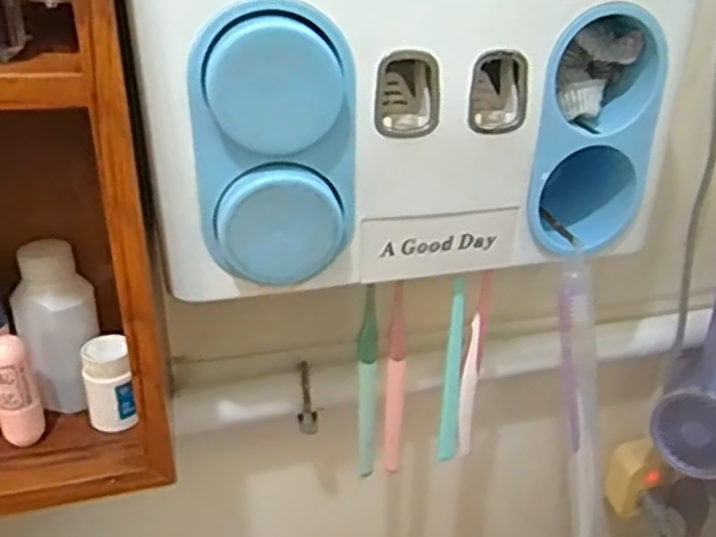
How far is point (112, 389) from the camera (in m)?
0.43
